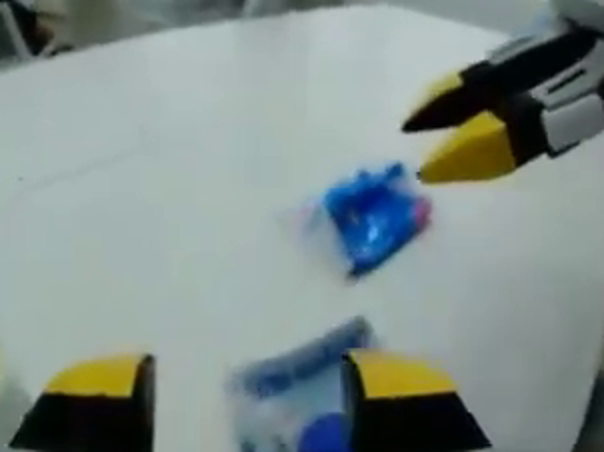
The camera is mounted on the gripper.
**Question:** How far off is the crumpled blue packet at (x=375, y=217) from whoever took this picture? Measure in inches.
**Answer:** The crumpled blue packet at (x=375, y=217) sits about 15.9 in away.

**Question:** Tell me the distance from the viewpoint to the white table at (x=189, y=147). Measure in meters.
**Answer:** About 0.519 m from the camera.

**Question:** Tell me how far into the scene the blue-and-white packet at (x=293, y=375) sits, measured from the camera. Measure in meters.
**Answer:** Depth: 0.261 m.

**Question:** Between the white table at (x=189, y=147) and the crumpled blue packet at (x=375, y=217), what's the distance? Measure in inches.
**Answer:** Estimated: 10.2 in.

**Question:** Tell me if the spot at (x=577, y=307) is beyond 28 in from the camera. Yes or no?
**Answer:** No.

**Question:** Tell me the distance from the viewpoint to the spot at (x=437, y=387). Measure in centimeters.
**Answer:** I'd say 9.8 cm.

